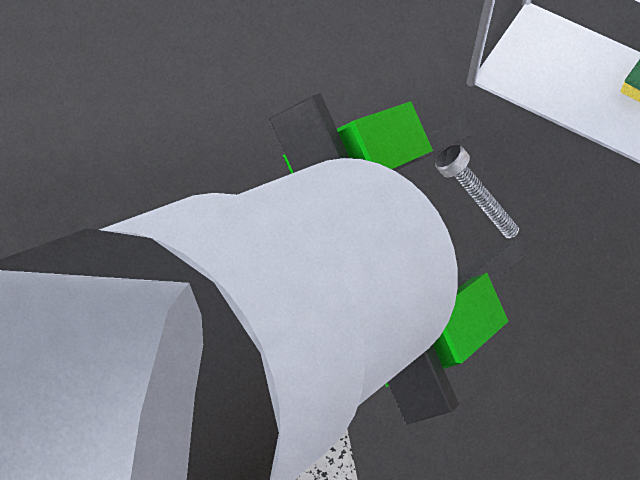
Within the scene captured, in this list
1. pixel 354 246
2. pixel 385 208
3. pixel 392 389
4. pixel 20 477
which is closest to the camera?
pixel 20 477

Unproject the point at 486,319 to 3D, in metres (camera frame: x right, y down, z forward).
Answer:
(0.050, 0.024, 0.328)

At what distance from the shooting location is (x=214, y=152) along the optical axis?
1.50 metres

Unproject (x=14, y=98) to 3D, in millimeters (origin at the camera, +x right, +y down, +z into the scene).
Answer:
(-433, -201, 1541)

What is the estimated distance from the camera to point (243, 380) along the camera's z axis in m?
0.20

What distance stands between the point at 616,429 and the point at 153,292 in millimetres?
1229

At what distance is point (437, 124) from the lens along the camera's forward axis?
1.54 metres

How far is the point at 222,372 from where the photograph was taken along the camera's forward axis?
19.3 cm

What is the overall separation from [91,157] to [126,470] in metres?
1.40

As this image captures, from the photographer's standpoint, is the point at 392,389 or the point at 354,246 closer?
the point at 354,246

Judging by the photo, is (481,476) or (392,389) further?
(481,476)

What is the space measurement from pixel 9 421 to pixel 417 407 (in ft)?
0.64

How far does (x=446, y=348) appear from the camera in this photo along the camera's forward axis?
0.31 m

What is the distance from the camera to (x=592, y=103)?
5.105 ft

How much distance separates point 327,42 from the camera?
5.283 feet

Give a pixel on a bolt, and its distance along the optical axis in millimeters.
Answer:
(458, 168), 372 millimeters

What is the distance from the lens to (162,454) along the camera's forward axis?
5.95 inches
